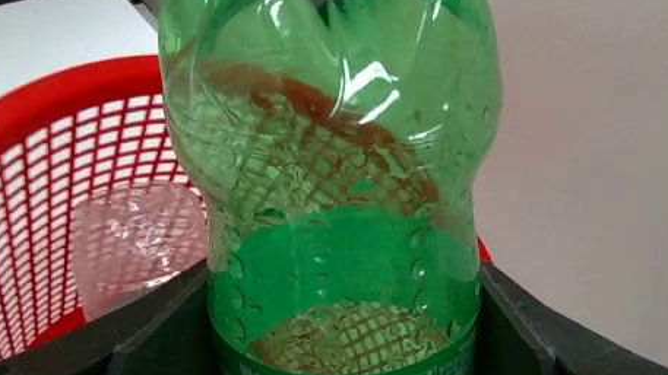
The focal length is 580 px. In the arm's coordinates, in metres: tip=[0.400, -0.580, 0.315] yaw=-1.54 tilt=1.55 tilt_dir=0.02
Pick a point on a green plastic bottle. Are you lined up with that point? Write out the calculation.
Green plastic bottle: pixel (329, 143)
Spot straight below the gripper: (348, 271)
Gap right in the picture ≈ -0.029 m
Gap up in the picture ≈ -0.004 m
Picture right, in the arm's axes = (cos(yaw), sin(yaw)) = (cos(-1.54), sin(-1.54)) = (0.031, -1.000)
Picture up, in the arm's axes = (-sin(yaw), cos(yaw)) = (1.000, 0.031)
Move = gap right * picture right + gap up * picture up = -0.029 * (0.031, -1.000) + (-0.004) * (1.000, 0.031) = (-0.005, 0.029) m
New position = tip + move = (0.400, -0.580) + (-0.005, 0.029) = (0.395, -0.551) m
Length of the move = sqrt((-0.005)^2 + 0.029^2) = 0.029 m
Lined up (within 0.02 m)? 0.029 >= 0.02, so no
